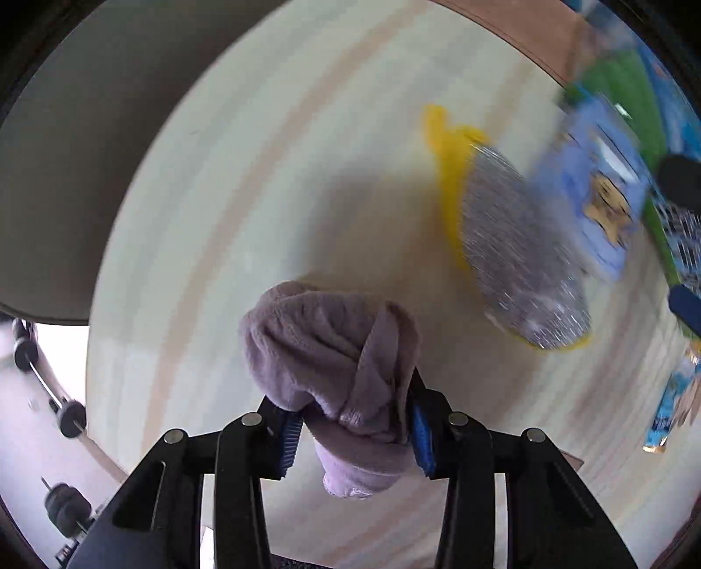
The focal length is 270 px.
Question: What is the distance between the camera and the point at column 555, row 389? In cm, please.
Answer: 12.7 cm

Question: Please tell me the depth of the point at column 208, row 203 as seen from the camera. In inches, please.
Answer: 4.3 in

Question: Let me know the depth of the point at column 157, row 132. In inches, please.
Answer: 4.0 in

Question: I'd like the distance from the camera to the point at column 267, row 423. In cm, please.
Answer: 7.5 cm

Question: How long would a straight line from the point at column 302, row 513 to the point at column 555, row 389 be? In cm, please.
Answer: 18.3 cm

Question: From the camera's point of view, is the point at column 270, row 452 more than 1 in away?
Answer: yep

